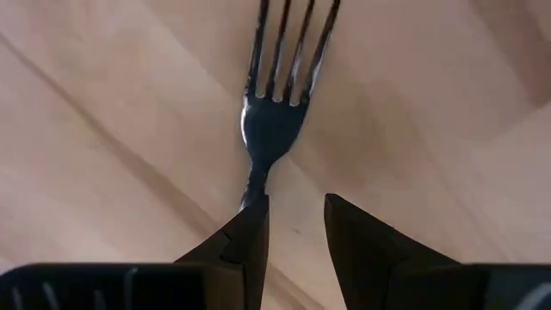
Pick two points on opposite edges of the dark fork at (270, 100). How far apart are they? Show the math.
Actual span: about 2.3 cm
Opposite edges: (245, 96), (307, 107)
Span in pixels = sqrt((307 - 245)^2 + (107 - 96)^2) = 63 px
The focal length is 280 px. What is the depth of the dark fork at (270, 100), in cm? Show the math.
Depth = focal length * actual span / span in pixels = 280 * 2.3 / 63 = 10.2 cm
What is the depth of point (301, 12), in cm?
9.4
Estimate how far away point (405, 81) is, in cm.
10.0
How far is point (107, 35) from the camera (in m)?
0.100
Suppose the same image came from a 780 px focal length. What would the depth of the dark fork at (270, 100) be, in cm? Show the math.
Depth = focal length * actual span / span in pixels = 780 * 2.3 / 63 = 28.5 cm
